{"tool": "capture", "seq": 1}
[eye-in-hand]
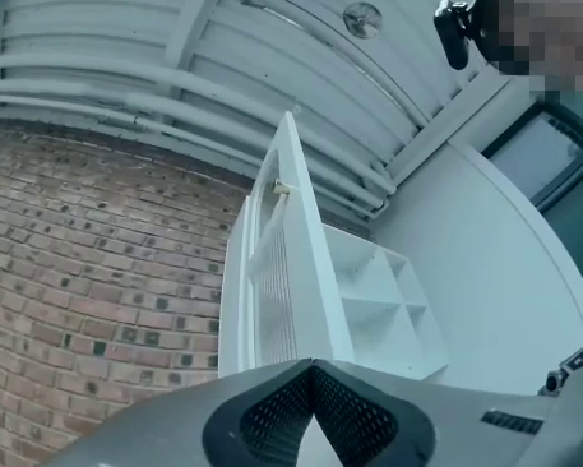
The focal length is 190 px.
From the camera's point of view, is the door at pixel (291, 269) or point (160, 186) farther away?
point (160, 186)
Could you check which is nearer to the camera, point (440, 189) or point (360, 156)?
point (440, 189)
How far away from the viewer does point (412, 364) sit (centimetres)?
57.6
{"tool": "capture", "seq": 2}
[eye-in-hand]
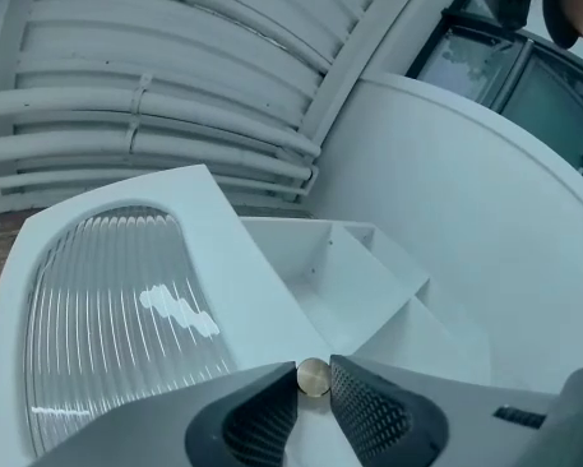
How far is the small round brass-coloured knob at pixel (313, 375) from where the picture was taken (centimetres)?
9.1
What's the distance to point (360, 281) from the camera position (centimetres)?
52.5
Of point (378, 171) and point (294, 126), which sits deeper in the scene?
point (294, 126)
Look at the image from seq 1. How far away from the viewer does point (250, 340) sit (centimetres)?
33.4
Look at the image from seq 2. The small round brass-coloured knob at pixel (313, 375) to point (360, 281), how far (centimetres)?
47.7
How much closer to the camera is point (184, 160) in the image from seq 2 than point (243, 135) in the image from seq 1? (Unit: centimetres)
23.8
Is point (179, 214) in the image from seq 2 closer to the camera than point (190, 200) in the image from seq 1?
Yes
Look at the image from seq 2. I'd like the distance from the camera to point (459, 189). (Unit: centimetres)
73.6
